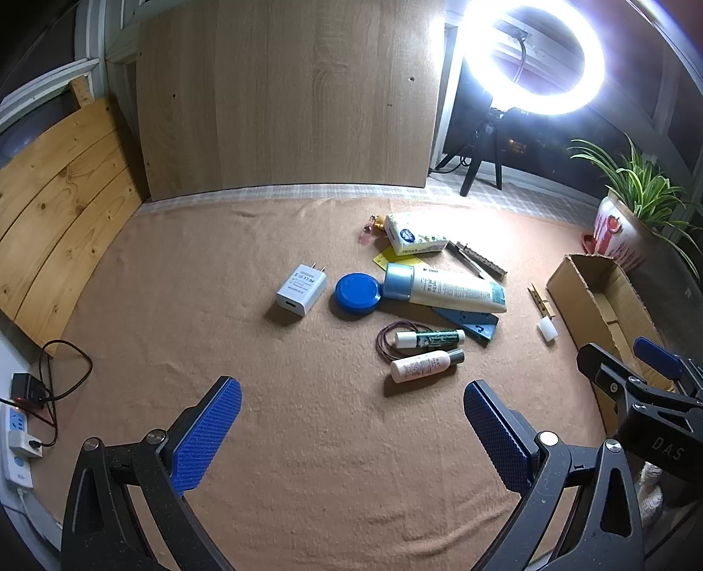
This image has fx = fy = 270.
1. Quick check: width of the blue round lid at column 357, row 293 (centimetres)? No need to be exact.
5 cm
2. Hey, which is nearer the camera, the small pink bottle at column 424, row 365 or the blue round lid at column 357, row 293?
the small pink bottle
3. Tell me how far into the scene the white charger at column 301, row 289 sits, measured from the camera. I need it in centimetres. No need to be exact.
27 cm
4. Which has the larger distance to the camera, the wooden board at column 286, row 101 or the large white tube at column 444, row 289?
the wooden board
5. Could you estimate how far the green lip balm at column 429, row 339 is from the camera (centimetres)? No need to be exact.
25 cm
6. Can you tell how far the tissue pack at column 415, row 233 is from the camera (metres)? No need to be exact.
0.33 m
